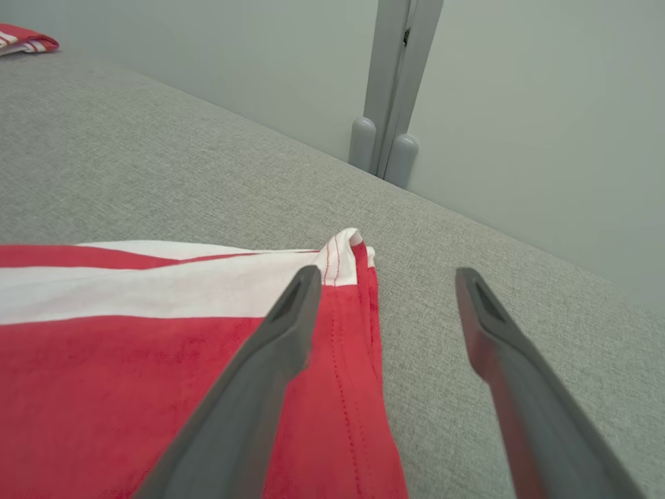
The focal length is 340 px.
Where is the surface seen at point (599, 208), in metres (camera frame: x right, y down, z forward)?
(0.375, -0.058, 0.434)

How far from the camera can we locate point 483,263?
0.729ft

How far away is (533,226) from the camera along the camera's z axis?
0.507 metres

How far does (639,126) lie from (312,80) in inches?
17.38

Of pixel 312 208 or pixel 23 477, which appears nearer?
pixel 23 477

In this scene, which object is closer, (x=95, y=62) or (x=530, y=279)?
(x=530, y=279)

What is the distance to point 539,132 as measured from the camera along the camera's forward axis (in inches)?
16.21

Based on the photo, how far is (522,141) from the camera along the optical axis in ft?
1.412

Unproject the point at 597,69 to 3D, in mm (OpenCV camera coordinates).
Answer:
(291, -199, 334)

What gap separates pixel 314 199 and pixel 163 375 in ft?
0.458

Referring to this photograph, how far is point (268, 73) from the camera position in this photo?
1.843 feet

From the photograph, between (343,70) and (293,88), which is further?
(293,88)

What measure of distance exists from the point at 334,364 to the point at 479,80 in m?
0.414

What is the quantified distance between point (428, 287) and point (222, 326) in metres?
0.115

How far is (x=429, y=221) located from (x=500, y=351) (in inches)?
7.00

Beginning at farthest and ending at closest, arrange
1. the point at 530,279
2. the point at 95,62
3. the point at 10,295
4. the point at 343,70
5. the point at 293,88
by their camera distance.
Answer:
the point at 293,88
the point at 343,70
the point at 95,62
the point at 530,279
the point at 10,295

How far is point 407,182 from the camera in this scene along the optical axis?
0.575 m

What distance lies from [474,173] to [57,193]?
0.480 metres

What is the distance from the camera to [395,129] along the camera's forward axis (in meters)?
0.521

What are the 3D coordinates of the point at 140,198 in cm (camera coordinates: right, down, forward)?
(-11.5, -3.1, 22.1)

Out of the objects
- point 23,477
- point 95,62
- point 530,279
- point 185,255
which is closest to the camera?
point 23,477

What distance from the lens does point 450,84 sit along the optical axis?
43.1 centimetres

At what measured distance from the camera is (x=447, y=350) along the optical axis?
0.177 metres
